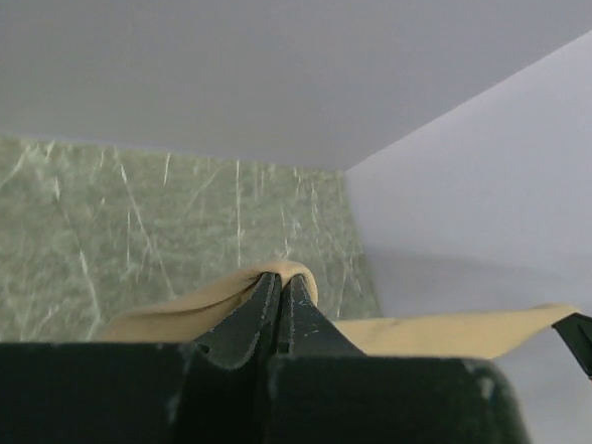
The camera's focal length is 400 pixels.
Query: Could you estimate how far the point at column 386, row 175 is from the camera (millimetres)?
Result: approx. 969 mm
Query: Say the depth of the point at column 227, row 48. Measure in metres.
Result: approx. 0.497 m
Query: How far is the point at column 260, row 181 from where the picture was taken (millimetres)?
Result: approx. 821 mm
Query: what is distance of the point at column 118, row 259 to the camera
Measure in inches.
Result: approx. 22.3 in
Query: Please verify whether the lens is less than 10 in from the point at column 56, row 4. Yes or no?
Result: no
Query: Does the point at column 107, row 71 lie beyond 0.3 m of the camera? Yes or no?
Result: yes
